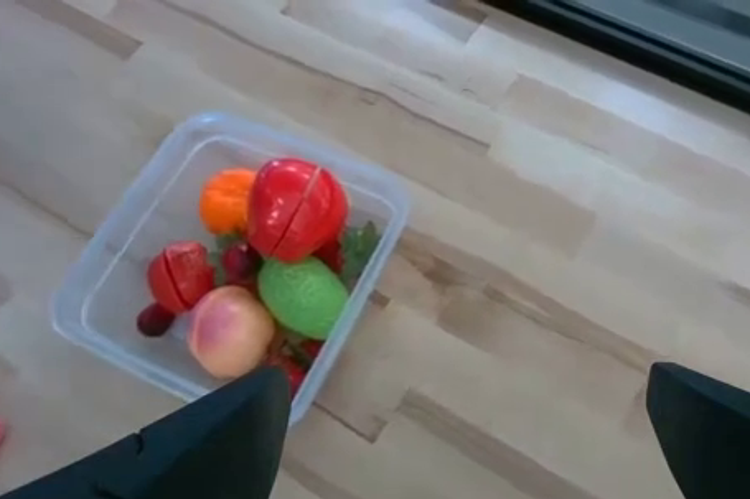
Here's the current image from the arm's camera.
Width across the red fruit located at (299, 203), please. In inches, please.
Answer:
Looks like 2.2 in.
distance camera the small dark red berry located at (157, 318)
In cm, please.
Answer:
Close to 35.6 cm.
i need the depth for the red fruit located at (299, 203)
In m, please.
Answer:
Looks like 0.308 m.
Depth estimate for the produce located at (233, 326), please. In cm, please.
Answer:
It's roughly 32.4 cm from the lens.
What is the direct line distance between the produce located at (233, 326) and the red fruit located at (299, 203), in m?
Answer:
Somewhere around 0.086 m.
